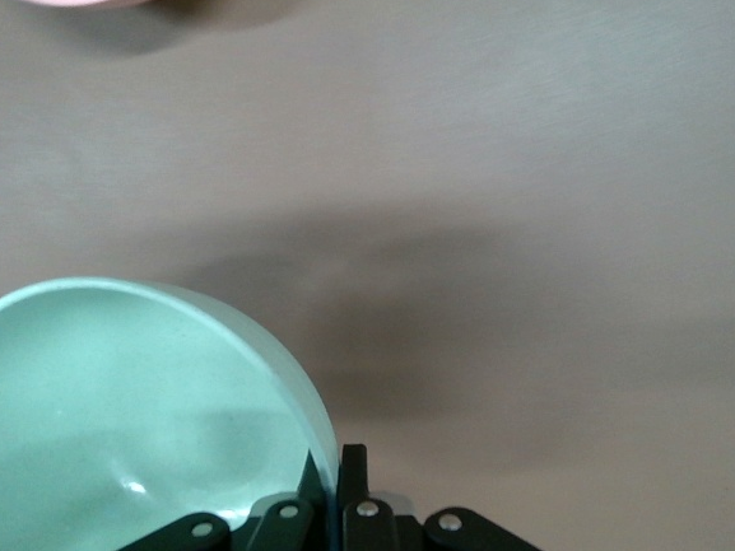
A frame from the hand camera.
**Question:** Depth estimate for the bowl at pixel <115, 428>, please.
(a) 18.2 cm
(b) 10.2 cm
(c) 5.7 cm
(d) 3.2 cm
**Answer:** (a) 18.2 cm

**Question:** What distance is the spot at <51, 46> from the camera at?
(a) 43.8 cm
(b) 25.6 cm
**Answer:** (b) 25.6 cm

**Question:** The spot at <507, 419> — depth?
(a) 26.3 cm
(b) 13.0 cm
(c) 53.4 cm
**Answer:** (a) 26.3 cm

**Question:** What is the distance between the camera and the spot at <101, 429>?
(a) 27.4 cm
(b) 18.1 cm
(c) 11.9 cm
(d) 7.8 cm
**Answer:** (b) 18.1 cm

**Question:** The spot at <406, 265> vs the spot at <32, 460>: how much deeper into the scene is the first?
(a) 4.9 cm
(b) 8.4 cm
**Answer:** (b) 8.4 cm

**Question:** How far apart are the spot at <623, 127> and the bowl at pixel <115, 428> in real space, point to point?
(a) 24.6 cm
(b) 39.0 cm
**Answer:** (a) 24.6 cm

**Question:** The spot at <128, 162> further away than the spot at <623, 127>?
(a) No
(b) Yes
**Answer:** (b) Yes

